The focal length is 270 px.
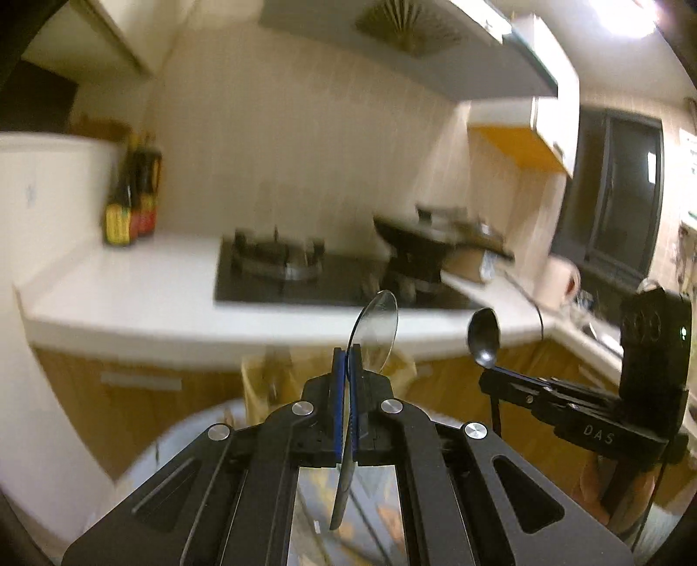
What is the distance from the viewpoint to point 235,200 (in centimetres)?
76.4

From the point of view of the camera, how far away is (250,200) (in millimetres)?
785

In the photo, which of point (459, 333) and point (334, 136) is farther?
point (334, 136)

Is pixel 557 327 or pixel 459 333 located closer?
pixel 459 333

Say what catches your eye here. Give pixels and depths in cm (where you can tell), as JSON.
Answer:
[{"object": "clear plastic spoon", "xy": [376, 325]}, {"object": "black wok", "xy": [418, 248], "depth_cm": 69.9}, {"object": "black spoon", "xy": [484, 338]}, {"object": "white counter", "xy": [131, 296], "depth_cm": 31.5}, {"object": "gas hob", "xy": [283, 270], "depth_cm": 56.7}]

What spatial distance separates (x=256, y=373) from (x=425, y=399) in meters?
0.488

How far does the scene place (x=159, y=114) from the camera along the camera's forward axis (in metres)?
0.534

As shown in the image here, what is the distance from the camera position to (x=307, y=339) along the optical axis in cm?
36.1

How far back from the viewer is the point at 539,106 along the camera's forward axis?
64.7 centimetres

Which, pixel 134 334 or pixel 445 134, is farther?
pixel 445 134

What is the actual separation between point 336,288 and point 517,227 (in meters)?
1.239

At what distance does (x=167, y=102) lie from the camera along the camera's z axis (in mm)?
527

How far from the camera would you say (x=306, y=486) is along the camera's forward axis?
0.826 feet

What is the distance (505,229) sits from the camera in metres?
1.325

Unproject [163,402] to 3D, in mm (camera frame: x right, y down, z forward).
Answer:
(-291, 179, 318)

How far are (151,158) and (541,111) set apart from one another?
4.334 feet

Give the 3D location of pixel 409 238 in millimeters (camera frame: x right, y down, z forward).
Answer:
(160, -132, 687)

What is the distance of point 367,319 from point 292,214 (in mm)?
783
